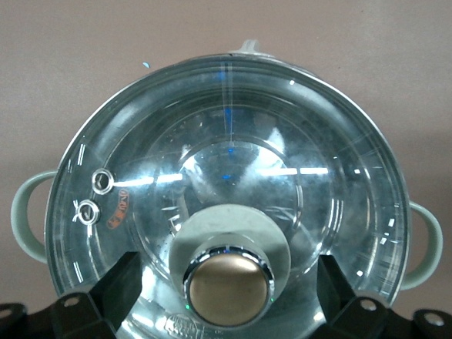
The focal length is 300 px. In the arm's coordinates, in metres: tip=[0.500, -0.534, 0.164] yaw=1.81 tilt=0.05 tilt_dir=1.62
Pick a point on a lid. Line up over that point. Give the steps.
Lid: at (243, 132)
Spot straight below the gripper: (230, 270)
Gap right in the image: about 0.010 m
Gap up in the image: about 0.075 m
Image right, in the arm's axes = (cos(yaw), sin(yaw)) = (cos(1.81), sin(1.81)) = (-0.237, 0.972)
Image up, in the arm's axes = (-sin(yaw), cos(yaw)) = (-0.972, -0.237)
Move = gap right * image right + gap up * image up = 0.010 * (-0.237, 0.972) + 0.075 * (-0.972, -0.237) = (-0.075, -0.008) m
Target = tip + move = (0.500, -0.534) + (-0.075, -0.008) = (0.425, -0.542) m
Length of the move = sqrt((-0.075)^2 + (-0.008)^2) = 0.075 m
Lined up before the move (within 0.02 m)? 0.075 >= 0.02, so no
